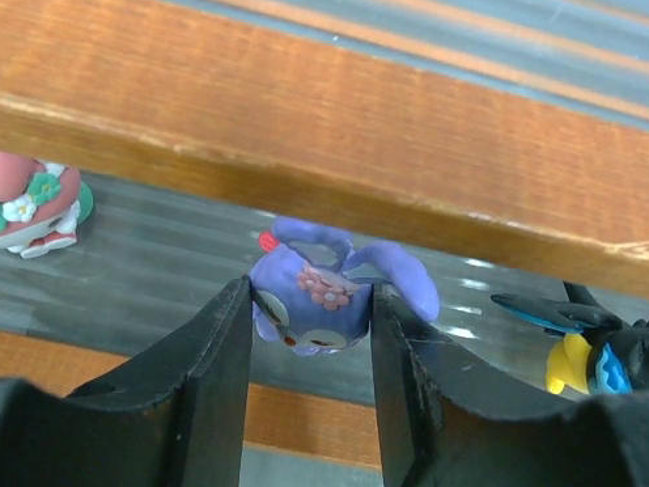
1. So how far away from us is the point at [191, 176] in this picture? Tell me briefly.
Roughly 5.3 centimeters from the viewpoint.
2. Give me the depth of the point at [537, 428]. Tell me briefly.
The point at [537, 428] sits about 4.4 centimeters away.
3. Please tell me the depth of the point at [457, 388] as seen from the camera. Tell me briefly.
That's 7.4 centimeters.
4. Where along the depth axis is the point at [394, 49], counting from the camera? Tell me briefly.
The camera is 23.4 centimeters from the point at [394, 49].
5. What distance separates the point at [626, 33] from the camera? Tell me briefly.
Around 25.0 centimeters.
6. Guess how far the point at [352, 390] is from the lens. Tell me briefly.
The camera is 19.3 centimeters from the point at [352, 390].
